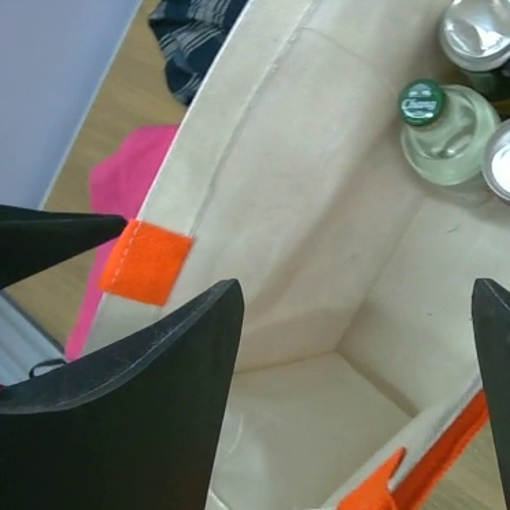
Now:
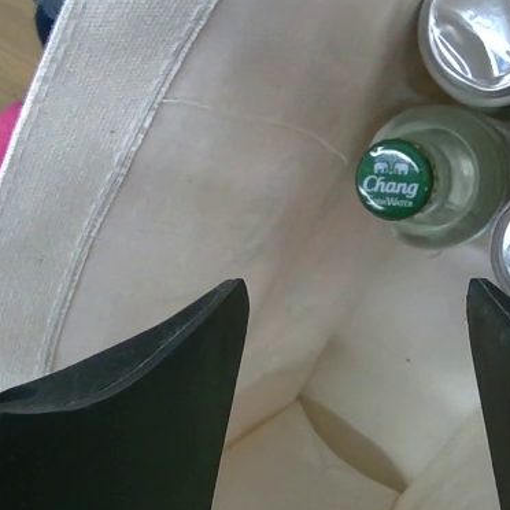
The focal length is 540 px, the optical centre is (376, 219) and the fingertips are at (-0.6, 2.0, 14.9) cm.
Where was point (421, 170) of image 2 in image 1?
[437, 94]
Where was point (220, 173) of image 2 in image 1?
[323, 85]
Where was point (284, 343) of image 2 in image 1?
[334, 282]
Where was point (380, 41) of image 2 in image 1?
[418, 28]
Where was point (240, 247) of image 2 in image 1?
[325, 147]
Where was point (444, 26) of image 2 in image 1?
[455, 23]
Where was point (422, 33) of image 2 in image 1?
[442, 30]
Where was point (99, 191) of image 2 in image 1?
[261, 76]
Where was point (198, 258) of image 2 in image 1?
[301, 146]
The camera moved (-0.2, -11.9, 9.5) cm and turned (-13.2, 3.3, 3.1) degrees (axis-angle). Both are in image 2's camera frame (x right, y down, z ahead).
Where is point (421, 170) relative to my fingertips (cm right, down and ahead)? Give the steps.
Same point in image 1: (437, 94)
Lens distortion: small
Without the rotation = (437, 94) rotated by (13.2, -3.3, -3.1) degrees = (398, -49)
Disparity in y = -49 − 170 = -219 px
Pixels from centre = -49 − 219 = -268 px
Depth = (focal length × move down − pixels from centre × move ahead) ÷ disparity = (540 × (-11.9) − (-268) × 9.5) ÷ (-219) = (-6426 − (-2546)) ÷ (-219) = -3880 ÷ (-219) = 17.7 cm
Right of the camera = (x − centre x) × depth ÷ focal length = (421 − 376) × 17.7 ÷ 540 = 1.5 cm
Down from the camera = (y − centre y) × depth ÷ focal length = (170 − 219) × 17.7 ÷ 540 = -1.6 cm
Offset = (right, down, depth) − fingertips = (1.5, -1.6, 17.7) − (-0.6, 2.0, 14.9) = (2.1, -3.6, 2.8) cm
Between the fingers? no
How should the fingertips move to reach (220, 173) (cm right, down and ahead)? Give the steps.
Same point in image 1: (323, 85)
Lens distortion: small
Without the rotation = (323, 85) rotated by (13.2, -3.3, -3.1) degrees = (273, -55)
Disparity in y = -55 − 173 = -228 px
Pixels from centre = -55 − 219 = -274 px
Depth = (focal length × move down − pixels from centre × move ahead) ÷ disparity = (540 × (-11.9) − (-274) × 9.5) ÷ (-228) = (-6426 − (-2603)) ÷ (-228) = -3823 ÷ (-228) = 16.8 cm
Right of the camera = (x − centre x) × depth ÷ focal length = (220 − 376) × 16.8 ÷ 540 = -4.9 cm
Down from the camera = (y − centre y) × depth ÷ focal length = (173 − 219) × 16.8 ÷ 540 = -1.4 cm
Offset = (right, down, depth) − fingertips = (-4.9, -1.4, 16.8) − (-0.6, 2.0, 14.9) = (-4.3, -3.4, 1.9) cm
Between the fingers? no
